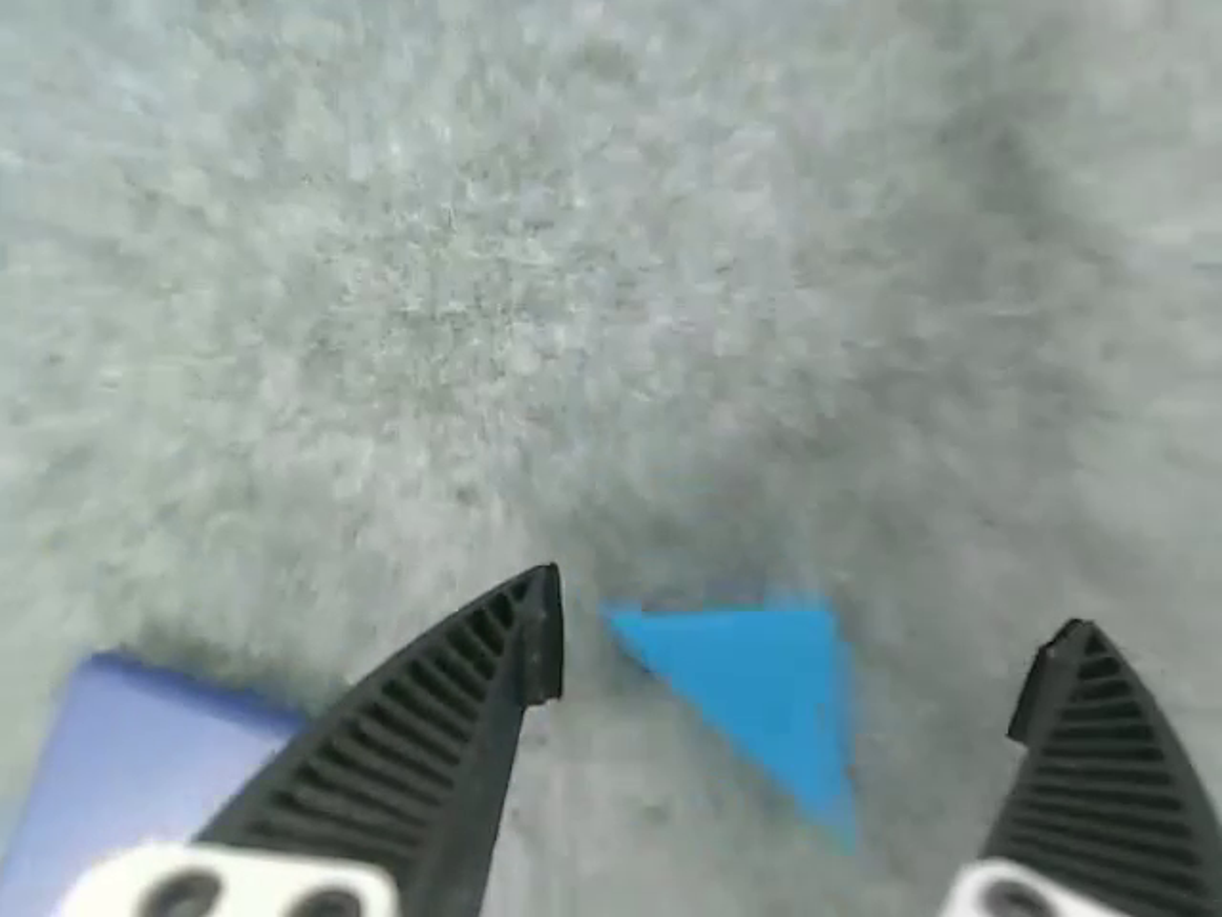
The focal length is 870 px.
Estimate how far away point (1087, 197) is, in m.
0.15
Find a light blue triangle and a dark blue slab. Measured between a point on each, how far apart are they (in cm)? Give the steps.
Light blue triangle: at (755, 692), depth ≈ 13.5 cm
Dark blue slab: at (117, 776), depth ≈ 12.7 cm
Gap in the image plane ≈ 9.5 cm
Depth gap = 13.5 − 12.7 = 0.8 cm
Straight-line distance = √(gap in the image plane² + depth gap²) = √(9.5² + 0.8²) = 9.5 cm
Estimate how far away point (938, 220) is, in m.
0.15
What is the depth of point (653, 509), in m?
0.14
